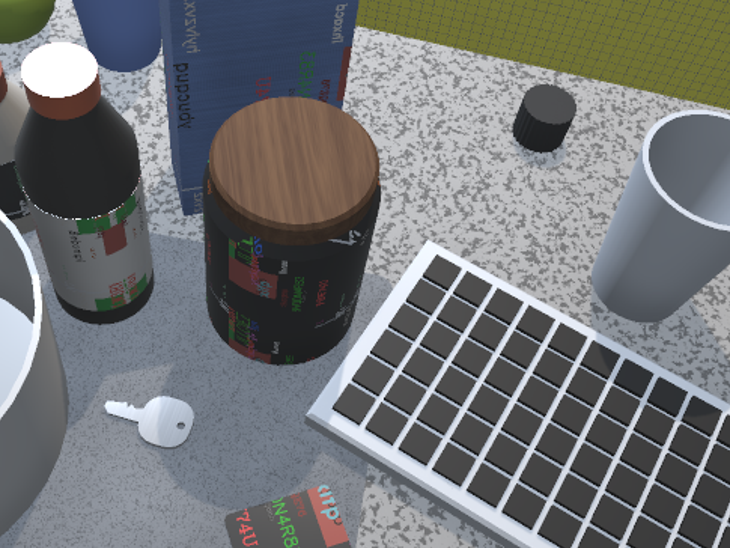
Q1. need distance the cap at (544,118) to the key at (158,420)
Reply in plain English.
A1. Around 29 cm, point to point.

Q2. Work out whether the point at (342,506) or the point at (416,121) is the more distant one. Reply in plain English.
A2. the point at (416,121)

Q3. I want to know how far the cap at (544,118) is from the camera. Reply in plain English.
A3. Looks like 57 cm.

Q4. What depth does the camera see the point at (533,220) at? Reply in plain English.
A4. About 56 cm.

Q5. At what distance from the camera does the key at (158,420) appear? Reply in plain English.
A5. The camera is 46 cm from the key at (158,420).

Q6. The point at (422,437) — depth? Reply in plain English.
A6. Depth: 46 cm.

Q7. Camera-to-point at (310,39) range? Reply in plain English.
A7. About 44 cm.

